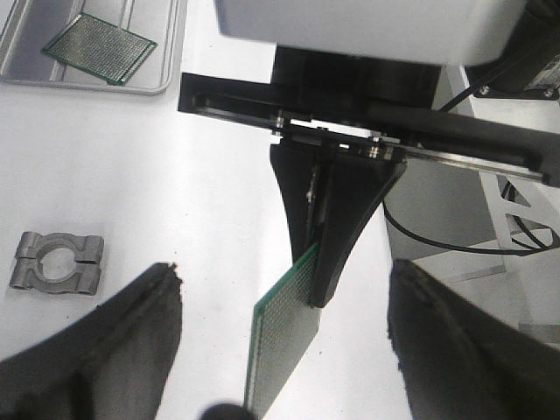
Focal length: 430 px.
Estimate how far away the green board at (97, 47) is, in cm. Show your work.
Actual size ≈ 8.0 cm
Opposite edges: (61, 32), (139, 65)
Size in pixels = √((139 - 61)² + (65 - 32)²) = 85 px
Distance from the camera = focal length × actual size / size in pixels = 430 × 8.0 / 85 = 40.5 cm
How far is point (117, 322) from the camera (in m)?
0.081
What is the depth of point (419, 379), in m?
0.101
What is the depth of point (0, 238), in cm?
30.2
